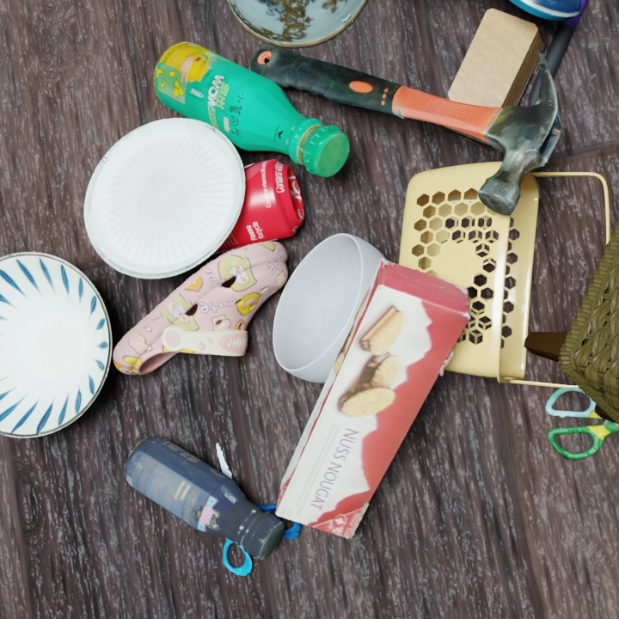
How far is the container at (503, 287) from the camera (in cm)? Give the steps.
Edge pixels: (499, 161), (499, 382)
True size across the line of sight: about 18.9 cm
Apparent size = 382 - 161 = 221 px
Focal length: about 790 px
Depth = focal length * true size / apparent size = 790 * 18.9 / 221 = 67.6 cm
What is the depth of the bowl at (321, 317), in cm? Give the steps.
Edge pixels: (353, 235), (286, 372)
True size across the line of sight: about 13.7 cm
Apparent size = sqrt((353 - 286)^2 + (372 - 235)^2) = 153 px
Depth = focal length * true size / apparent size = 790 * 13.7 / 153 = 70.7 cm
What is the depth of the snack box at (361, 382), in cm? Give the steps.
Edge pixels: (431, 275), (313, 527)
True size across the line of sight: about 23.0 cm
Apparent size = sqrt((431 - 313)^2 + (527 - 275)^2) = 278 px
Depth = focal length * true size / apparent size = 790 * 23.0 / 278 = 65.4 cm
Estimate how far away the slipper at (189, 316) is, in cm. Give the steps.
Edge pixels: (126, 374), (278, 241)
True size across the line of sight: about 18.9 cm
Apparent size = sqrt((278 - 126)^2 + (374 - 241)^2) = 202 px
Depth = focal length * true size / apparent size = 790 * 18.9 / 202 = 73.9 cm
